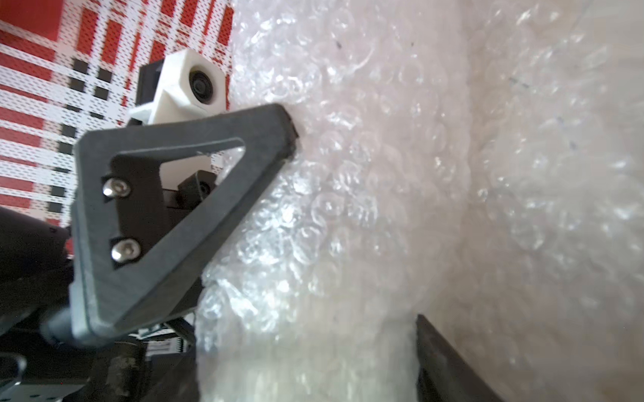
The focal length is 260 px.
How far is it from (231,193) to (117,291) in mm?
44

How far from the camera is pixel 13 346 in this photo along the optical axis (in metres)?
0.147

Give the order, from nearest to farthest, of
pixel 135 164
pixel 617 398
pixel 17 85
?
pixel 617 398 < pixel 135 164 < pixel 17 85

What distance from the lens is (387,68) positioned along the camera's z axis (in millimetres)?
83

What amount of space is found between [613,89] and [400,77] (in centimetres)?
6.0

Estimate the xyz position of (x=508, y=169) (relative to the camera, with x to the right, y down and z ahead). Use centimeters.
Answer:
(6.7, -1.1, 9.2)

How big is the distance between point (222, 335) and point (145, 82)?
15.4 cm

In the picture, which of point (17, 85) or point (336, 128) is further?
point (17, 85)

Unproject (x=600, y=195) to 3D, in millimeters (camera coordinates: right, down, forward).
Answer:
(78, -2, 73)

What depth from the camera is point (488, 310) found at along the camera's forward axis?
3.54 inches

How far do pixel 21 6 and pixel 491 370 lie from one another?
687 mm

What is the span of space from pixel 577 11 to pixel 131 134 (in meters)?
0.157

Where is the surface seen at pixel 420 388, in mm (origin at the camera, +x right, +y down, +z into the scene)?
(32, 57, 86)

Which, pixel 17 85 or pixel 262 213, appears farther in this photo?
pixel 17 85

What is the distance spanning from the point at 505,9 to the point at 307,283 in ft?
0.417

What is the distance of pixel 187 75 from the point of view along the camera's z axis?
0.148 meters

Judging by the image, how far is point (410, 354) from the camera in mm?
88

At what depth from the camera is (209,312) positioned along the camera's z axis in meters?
0.078

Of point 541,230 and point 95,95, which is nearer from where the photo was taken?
point 541,230

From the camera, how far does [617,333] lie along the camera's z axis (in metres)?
0.066

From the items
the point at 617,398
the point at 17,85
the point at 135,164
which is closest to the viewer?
the point at 617,398

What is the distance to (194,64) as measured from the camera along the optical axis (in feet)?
0.505

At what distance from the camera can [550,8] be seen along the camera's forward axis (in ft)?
0.299
